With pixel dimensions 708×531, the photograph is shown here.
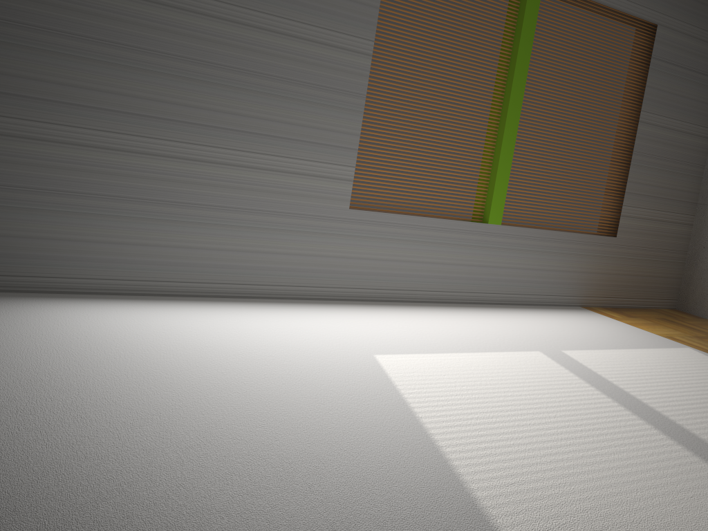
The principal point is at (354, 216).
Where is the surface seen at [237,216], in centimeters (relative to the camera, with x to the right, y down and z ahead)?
(-75, 0, 394)

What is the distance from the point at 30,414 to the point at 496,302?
12.3 ft

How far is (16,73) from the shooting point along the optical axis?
326 centimetres

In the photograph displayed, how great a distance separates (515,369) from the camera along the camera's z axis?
3.40m

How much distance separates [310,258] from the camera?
423 centimetres

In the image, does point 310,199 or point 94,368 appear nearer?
point 94,368

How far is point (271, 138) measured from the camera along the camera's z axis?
13.0 ft

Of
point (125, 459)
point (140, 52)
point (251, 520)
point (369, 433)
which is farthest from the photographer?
point (140, 52)

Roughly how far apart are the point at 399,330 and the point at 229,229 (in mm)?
1262

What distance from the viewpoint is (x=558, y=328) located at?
4.55 metres

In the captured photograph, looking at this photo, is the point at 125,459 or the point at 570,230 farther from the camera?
the point at 570,230

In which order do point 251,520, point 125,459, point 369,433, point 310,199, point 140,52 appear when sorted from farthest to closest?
1. point 310,199
2. point 140,52
3. point 369,433
4. point 125,459
5. point 251,520

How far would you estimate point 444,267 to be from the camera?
15.7 feet

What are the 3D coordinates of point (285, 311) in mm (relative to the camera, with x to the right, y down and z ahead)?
(-437, 602, 3880)

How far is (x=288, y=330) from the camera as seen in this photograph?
3.48m

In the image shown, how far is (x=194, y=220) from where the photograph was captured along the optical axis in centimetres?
382

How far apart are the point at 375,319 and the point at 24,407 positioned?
230 centimetres

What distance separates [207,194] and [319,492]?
2.33 metres

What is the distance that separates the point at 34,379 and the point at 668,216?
5603mm

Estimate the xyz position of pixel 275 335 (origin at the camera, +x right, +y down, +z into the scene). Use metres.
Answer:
(-0.43, 0.65, 3.36)

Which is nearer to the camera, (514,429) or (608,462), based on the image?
(608,462)

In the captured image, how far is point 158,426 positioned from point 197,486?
396 mm

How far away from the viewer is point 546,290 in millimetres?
5322
